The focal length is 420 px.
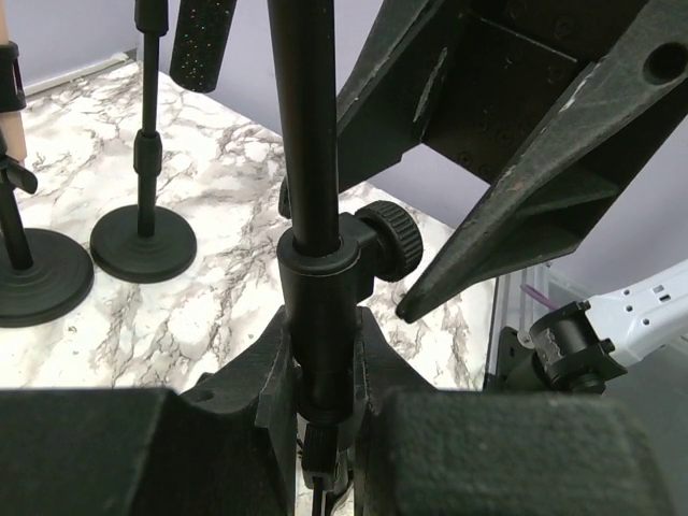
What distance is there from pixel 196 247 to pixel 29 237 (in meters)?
0.161

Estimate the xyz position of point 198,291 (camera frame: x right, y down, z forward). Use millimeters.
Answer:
(-166, 32, 468)

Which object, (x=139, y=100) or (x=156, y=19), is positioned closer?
(x=156, y=19)

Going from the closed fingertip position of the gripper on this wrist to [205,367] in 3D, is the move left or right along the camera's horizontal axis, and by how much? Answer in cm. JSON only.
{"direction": "left", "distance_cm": 13.3}

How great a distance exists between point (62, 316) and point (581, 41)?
45.2cm

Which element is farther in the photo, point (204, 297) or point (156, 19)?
point (204, 297)

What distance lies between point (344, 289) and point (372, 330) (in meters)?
0.026

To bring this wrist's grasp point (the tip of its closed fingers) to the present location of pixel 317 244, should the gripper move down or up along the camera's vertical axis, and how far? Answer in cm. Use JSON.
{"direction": "up", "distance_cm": 2.3}

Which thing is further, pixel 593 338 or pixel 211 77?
pixel 593 338

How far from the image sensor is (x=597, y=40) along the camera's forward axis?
0.121 meters

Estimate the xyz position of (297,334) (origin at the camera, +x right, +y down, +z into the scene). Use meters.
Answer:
(-0.013, 0.018, 0.105)

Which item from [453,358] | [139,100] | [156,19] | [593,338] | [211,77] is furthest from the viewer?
[139,100]

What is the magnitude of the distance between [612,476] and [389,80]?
0.114 metres

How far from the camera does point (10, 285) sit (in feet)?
1.246

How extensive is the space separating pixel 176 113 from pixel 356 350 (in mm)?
678

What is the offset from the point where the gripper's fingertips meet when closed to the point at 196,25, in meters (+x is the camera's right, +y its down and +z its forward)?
(-0.108, -0.198, 0.166)

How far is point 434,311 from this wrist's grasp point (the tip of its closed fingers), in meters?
0.451

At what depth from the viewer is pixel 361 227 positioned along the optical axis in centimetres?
10.2

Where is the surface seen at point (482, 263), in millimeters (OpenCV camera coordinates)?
(39, 0, 121)

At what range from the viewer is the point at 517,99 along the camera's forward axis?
0.466 ft

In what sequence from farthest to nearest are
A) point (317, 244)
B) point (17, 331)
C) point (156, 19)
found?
1. point (17, 331)
2. point (156, 19)
3. point (317, 244)

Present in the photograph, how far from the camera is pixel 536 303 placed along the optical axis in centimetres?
66.7

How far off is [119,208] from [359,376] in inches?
19.12

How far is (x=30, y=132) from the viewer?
1.751ft

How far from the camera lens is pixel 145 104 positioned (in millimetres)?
357

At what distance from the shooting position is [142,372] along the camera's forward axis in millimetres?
390

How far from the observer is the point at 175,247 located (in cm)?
47.7
